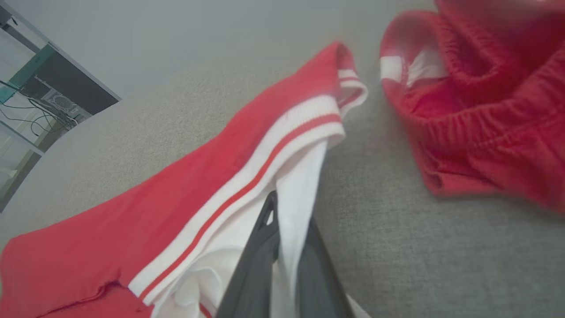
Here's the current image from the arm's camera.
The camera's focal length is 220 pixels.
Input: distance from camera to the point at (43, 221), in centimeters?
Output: 30.4 centimeters
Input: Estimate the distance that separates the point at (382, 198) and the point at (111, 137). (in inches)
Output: 16.4 inches
